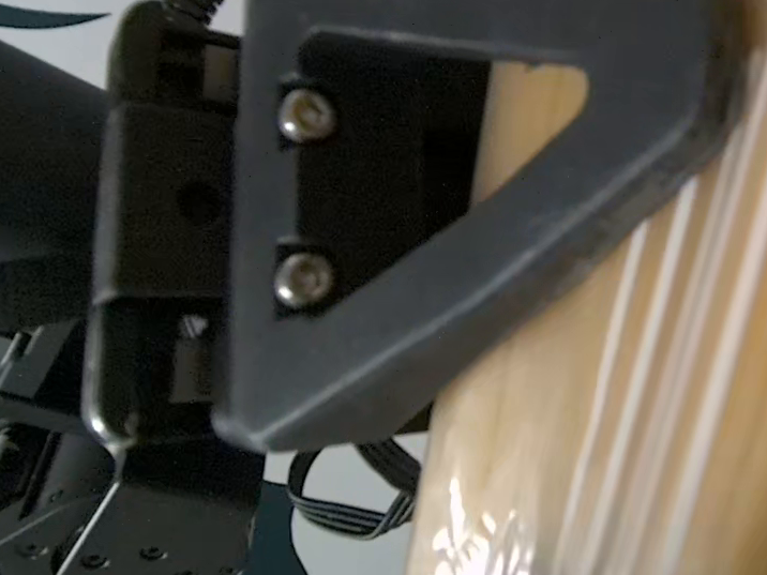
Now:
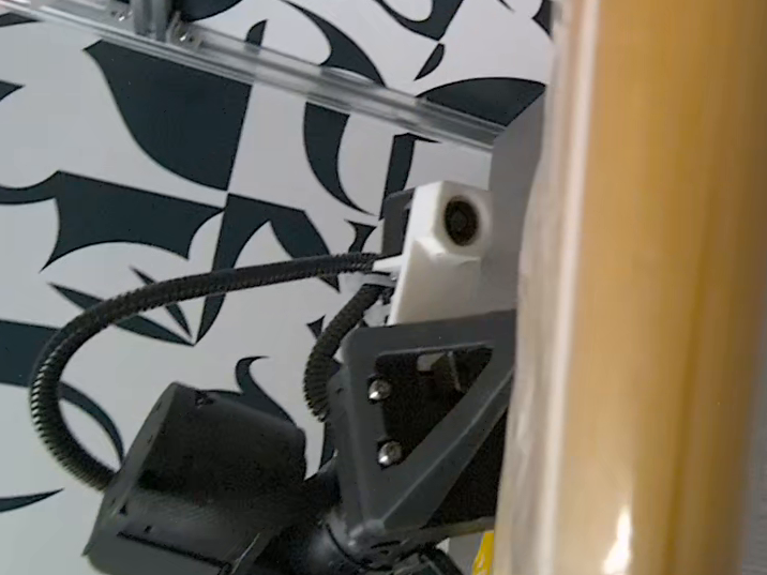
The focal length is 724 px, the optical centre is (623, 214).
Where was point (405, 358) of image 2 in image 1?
moved
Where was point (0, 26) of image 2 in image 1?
out of view
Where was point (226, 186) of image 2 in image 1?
out of view
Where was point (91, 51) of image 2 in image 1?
out of view
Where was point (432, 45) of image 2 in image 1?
out of view
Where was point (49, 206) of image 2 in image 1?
out of view
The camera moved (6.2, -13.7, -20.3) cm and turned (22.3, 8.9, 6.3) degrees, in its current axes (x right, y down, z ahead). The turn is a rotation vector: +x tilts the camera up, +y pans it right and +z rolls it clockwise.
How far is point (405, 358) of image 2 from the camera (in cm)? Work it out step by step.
Same point in image 1: it moved, so can't triangulate
Estimated depth ≈ 24.7 cm
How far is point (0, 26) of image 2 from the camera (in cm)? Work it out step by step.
Same point in image 1: out of view, so can't triangulate
Estimated depth ≈ 74.2 cm
